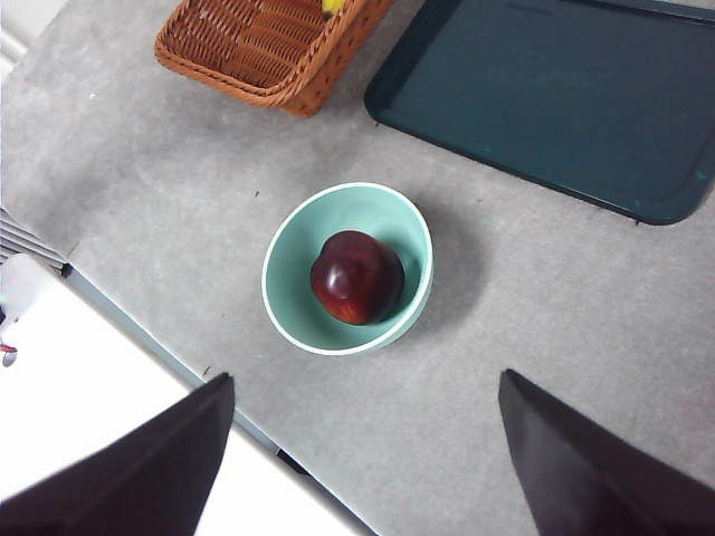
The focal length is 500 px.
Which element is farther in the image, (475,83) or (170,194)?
(170,194)

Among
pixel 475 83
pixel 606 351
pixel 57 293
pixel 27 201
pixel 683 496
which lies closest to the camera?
pixel 683 496

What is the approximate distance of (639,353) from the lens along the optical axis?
0.297 metres

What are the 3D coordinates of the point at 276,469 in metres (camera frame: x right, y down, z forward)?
(-0.063, 0.142, 0.353)

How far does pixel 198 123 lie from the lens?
51.1cm

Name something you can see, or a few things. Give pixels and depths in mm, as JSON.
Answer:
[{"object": "dark tray", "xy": [559, 101], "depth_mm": 370}, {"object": "bowl", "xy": [293, 251], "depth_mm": 374}, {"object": "plum", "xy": [356, 276], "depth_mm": 320}]

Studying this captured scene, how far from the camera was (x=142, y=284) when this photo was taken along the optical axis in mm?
460

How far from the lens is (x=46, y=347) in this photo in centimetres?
47.3

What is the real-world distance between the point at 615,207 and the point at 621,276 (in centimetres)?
4.6

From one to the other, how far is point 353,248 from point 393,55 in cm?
21.3

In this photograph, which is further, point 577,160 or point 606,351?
point 577,160

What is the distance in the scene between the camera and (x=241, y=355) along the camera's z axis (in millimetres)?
396

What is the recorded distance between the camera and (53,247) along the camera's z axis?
522mm

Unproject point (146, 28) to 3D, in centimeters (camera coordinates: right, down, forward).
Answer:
(-26.2, -28.5, 60.5)

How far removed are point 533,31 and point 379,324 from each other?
0.262 meters

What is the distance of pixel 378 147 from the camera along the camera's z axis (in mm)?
421

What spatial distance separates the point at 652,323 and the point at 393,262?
6.35 inches

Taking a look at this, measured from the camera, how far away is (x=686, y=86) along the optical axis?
0.340 m
